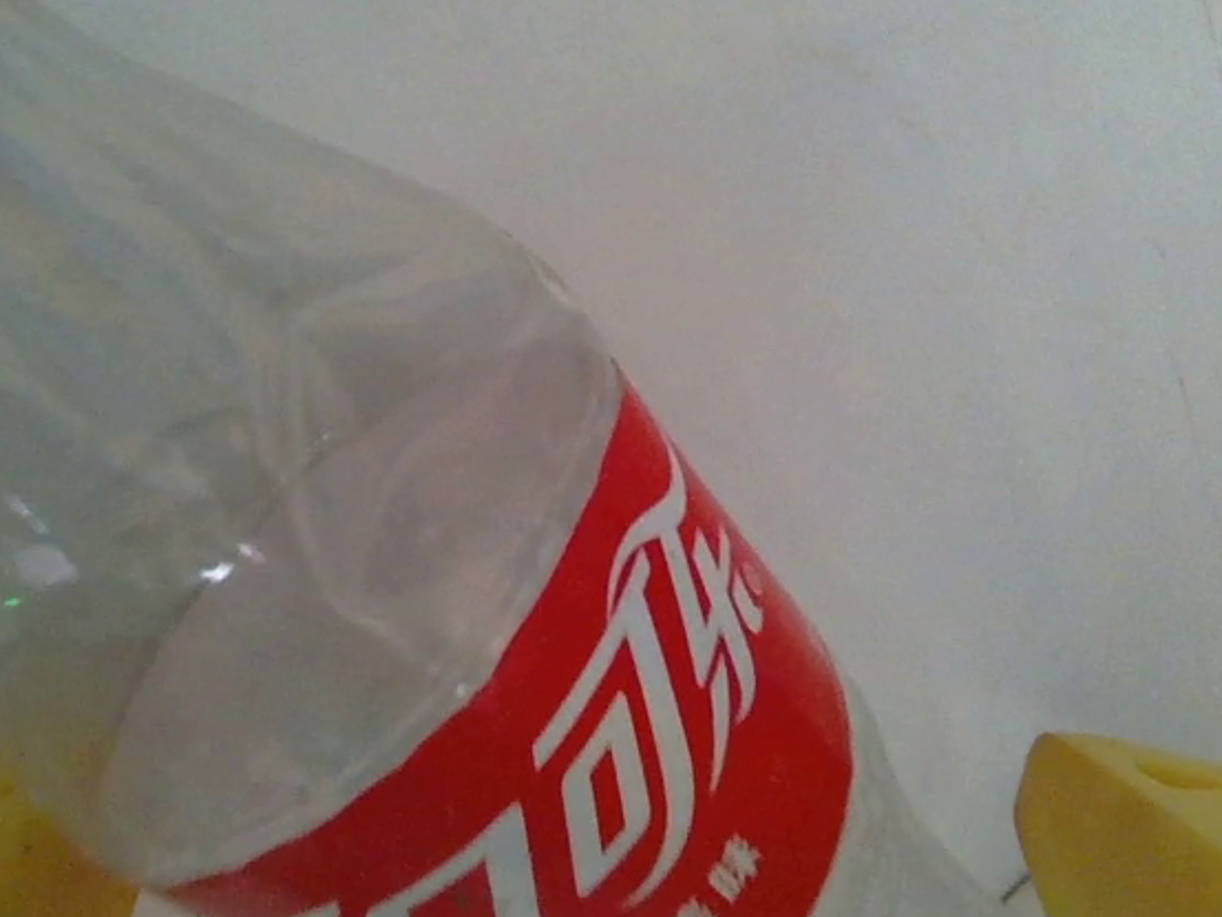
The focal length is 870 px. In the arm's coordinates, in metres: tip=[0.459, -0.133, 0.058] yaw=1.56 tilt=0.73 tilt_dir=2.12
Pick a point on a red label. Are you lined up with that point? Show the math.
Red label: at (518, 677)
Where the gripper would land, going straight down: (579, 777)
Error right in the picture ≈ -0.022 m
Error up in the picture ≈ 0.022 m
Picture right, in the arm's axes = (cos(yaw), sin(yaw)) = (cos(1.56), sin(1.56)) = (0.011, 1.000)
Picture up, in the arm's axes = (-sin(yaw), cos(yaw)) = (-1.000, 0.011)
Move = error right × picture right + error up × picture up = -0.022 × (0.011, 1.000) + 0.022 × (-1.000, 0.011) = (-0.022, -0.022) m
Goal = tip + move = (0.459, -0.133) + (-0.022, -0.022) = (0.437, -0.155) m
Length of the move = √((-0.022)² + (-0.022)²) = 0.031 m
Lined up (within 0.02 m)? 0.031 ≥ 0.02, so no
